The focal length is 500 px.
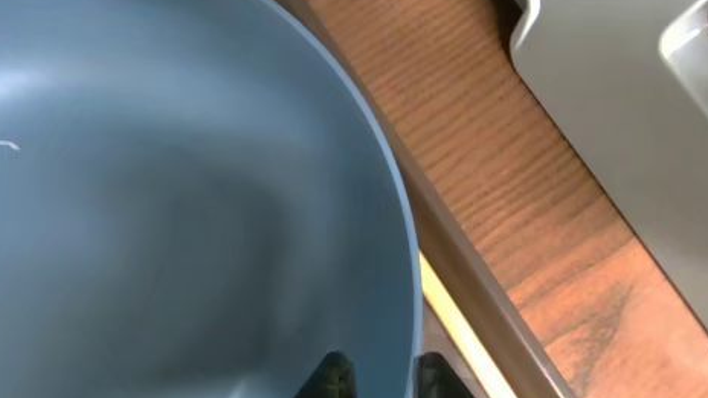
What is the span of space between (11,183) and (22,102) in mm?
25

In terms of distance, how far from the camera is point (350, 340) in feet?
0.448

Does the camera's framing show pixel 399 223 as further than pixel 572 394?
No

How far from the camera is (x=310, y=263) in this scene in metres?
0.149

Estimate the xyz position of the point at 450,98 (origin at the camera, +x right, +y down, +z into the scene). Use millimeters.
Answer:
(38, -39, 191)

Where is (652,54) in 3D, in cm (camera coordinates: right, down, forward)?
(8.7, -4.2, 14.0)

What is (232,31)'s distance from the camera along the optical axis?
0.141 m

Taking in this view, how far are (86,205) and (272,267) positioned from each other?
0.204 ft

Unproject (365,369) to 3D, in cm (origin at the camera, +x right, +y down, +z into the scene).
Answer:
(0.3, 4.5, 13.1)

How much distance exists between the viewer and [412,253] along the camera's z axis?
122 millimetres

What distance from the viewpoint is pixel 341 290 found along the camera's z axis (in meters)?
0.141

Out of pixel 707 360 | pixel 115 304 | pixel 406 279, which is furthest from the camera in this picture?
pixel 707 360

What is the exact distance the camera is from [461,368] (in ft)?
0.541

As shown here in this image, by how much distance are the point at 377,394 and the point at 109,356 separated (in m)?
0.083

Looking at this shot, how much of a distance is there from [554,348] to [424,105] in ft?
0.330

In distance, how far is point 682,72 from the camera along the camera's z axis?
0.136 meters

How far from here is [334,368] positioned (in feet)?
0.278

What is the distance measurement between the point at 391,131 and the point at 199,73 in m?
0.068

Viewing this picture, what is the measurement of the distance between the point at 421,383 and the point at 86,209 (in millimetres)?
126

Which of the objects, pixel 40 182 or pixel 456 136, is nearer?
pixel 40 182

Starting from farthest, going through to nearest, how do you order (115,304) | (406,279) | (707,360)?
(707,360) → (115,304) → (406,279)

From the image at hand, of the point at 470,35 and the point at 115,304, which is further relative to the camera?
the point at 470,35

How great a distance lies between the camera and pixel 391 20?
19.7 centimetres
